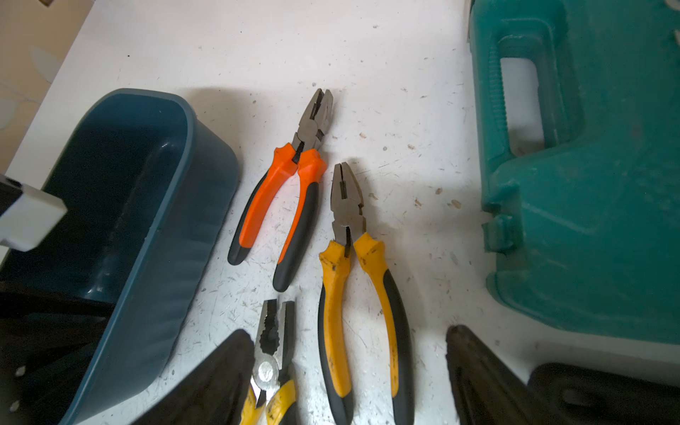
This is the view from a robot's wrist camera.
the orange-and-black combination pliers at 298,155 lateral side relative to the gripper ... left
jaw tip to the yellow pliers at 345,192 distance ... 108 millimeters
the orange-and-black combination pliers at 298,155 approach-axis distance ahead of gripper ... 146 millimeters
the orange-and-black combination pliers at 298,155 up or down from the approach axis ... up
